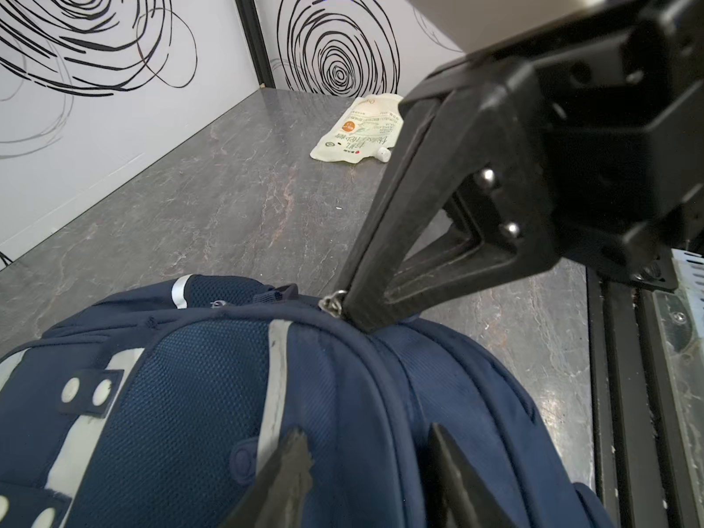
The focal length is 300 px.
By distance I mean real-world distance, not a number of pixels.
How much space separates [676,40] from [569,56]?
0.84 inches

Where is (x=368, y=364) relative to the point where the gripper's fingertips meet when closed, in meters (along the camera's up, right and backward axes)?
(0.022, 0.001, 0.000)

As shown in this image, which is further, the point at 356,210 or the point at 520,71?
the point at 356,210

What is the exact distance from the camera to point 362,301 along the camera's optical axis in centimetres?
10.6

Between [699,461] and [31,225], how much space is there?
0.825 m

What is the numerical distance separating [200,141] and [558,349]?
0.679m

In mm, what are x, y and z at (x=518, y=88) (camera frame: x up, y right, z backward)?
(46, 46, -80)

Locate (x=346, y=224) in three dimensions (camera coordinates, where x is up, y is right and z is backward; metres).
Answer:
(0.052, -0.006, -0.416)

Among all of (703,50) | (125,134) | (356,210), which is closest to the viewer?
(703,50)

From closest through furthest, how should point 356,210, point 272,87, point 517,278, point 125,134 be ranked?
1. point 517,278
2. point 356,210
3. point 125,134
4. point 272,87

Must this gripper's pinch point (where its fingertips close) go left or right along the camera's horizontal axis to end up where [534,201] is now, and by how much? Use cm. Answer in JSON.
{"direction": "right", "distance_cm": 5.5}

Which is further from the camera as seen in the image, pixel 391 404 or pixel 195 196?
pixel 195 196

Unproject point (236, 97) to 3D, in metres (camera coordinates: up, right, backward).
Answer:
(0.379, -0.279, -0.744)

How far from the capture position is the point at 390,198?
0.347 ft

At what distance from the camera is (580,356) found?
0.267 m

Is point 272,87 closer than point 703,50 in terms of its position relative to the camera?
No

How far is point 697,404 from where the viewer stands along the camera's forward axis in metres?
0.228

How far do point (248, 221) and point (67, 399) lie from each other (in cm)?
31.1

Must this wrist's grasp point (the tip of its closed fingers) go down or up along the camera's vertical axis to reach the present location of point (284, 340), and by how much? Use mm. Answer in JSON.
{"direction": "up", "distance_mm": 26}

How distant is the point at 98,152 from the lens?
532 millimetres

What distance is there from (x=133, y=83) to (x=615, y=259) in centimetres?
72.8

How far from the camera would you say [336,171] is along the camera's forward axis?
1.634 feet

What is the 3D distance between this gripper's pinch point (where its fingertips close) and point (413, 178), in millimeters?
80

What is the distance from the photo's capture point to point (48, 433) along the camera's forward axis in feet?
0.489

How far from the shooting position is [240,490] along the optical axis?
94mm

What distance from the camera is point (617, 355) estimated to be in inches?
10.34

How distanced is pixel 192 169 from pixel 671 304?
2.282ft
